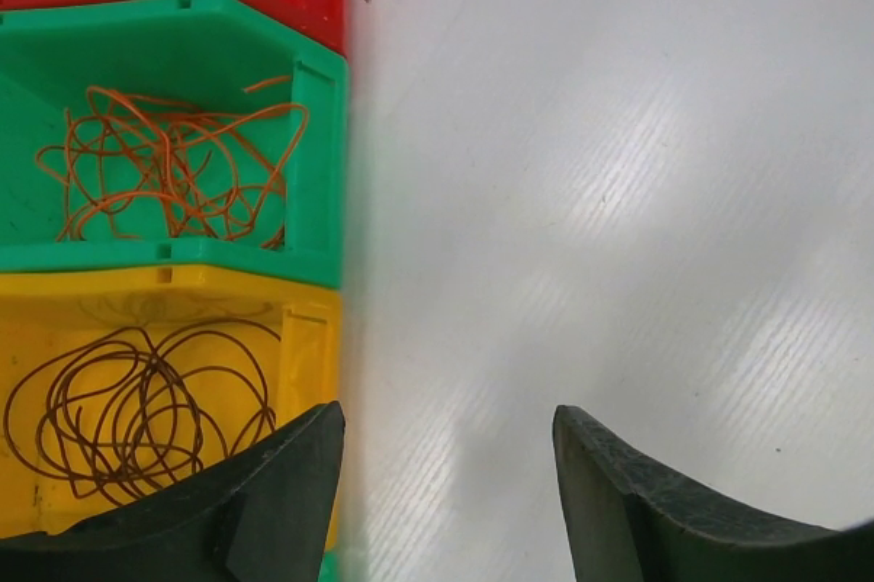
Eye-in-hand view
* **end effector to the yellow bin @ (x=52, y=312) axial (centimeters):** 9.8
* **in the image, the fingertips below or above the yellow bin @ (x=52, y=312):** below
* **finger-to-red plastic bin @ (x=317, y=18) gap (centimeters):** 22.8
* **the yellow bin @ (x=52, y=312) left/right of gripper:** left
